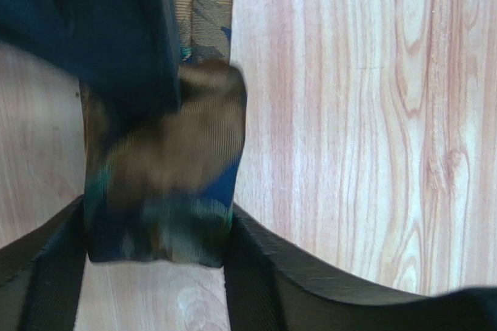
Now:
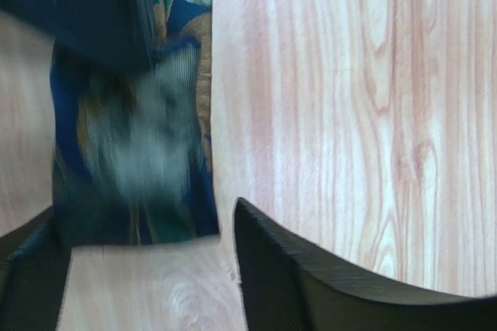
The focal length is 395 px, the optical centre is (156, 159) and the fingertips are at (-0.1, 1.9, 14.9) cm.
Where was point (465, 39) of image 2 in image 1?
out of view
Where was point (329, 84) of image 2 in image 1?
[356, 82]
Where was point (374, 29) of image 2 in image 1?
[409, 23]
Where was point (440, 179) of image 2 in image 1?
[473, 188]
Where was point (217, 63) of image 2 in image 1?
[236, 55]
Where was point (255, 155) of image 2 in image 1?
[273, 155]
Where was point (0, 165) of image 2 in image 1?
[3, 155]
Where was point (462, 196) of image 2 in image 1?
[495, 208]
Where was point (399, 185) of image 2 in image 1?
[426, 193]
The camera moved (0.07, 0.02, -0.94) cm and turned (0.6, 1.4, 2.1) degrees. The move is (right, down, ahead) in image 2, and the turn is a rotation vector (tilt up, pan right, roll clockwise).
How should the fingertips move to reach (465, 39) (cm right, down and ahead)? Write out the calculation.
In image 1: out of view, so can't triangulate
Depth ≈ 16.0 cm
Right of the camera ≈ 12.7 cm
Down from the camera ≈ -4.9 cm
Offset = (right, down, depth) - fingertips = (12.7, -4.9, 16.0) - (-0.1, 1.9, 14.9) = (12.8, -6.8, 1.1) cm
Is that point where the fingertips would close? no
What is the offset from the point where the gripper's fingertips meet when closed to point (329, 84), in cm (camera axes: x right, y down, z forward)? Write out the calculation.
In image 1: (356, 82)
Lens distortion: small
Corrected for the turn = (356, 82) rotated by (-0.6, -1.4, -2.1) degrees = (341, 80)
Parallax in x = 341 - 329 = 12 px
Pixels from centre = 341 - 156 = 185 px
Depth = (focal length * move right - pixels from centre * move ahead) / parallax = (395 * 0.07 - 185 * (-0.94)) / 12 = (27.65 - (-173.9)) / 12 = 201.55 / 12 = 16.8 cm
Right of the camera = (x - centre x) * depth / focal length = (329 - 156) * 16.8 / 395 = 7.4 cm
Down from the camera = (y - centre y) * depth / focal length = (84 - 159) * 16.8 / 395 = -3.2 cm
Offset = (right, down, depth) - fingertips = (7.4, -3.2, 16.8) - (-0.1, 1.9, 14.9) = (7.5, -5.1, 1.9) cm
Is that point where the fingertips would close? no
